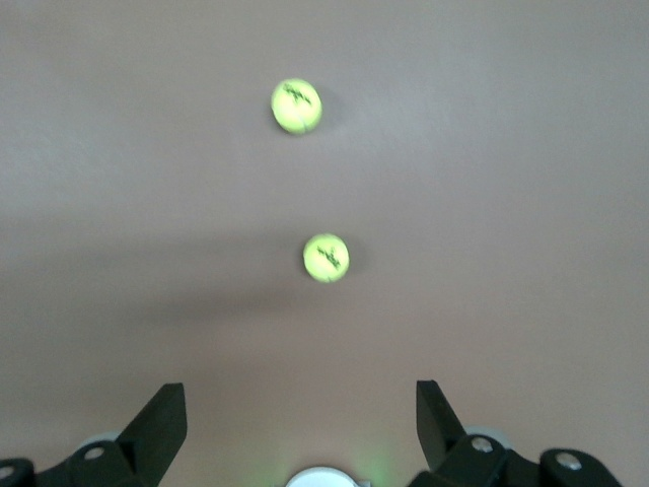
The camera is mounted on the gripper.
**Question:** Does the spot at (490, 449) sit beyond the 0.08 m mark from the camera? Format: JSON
**Answer:** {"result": true}

**Question:** Does the spot at (325, 83) sit beyond the 0.3 m mark from the camera? Format: JSON
**Answer:** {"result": true}

**Question:** Does the spot at (325, 110) sit beyond the 0.2 m mark from the camera? Format: JSON
**Answer:** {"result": true}

**Question:** Does the spot at (502, 244) sit beyond the 0.3 m mark from the camera? Format: JSON
**Answer:** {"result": true}

**Question:** Does the spot at (266, 402) sit beyond the 2 m mark from the camera? Format: JSON
**Answer:** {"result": false}

**Question:** Does the spot at (227, 409) sit beyond the 0.31 m mark from the camera? Format: JSON
**Answer:** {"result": true}

**Question:** Can you tell how far the spot at (286, 301) is from the camera? In m, please. Roughly is fine. Format: JSON
**Answer:** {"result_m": 0.66}

**Question:** How far is the spot at (325, 83) located from the spot at (502, 244)? In m, please. Roughly is fine. Format: JSON
**Answer:** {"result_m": 0.38}

